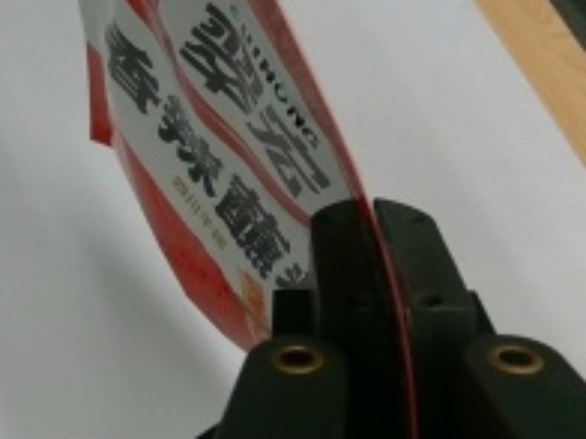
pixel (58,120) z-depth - 14in.
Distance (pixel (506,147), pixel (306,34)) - 6in.
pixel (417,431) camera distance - 3in.
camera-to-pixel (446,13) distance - 18in.
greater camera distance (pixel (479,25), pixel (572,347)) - Pixel (479,25).
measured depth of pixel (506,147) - 17in.
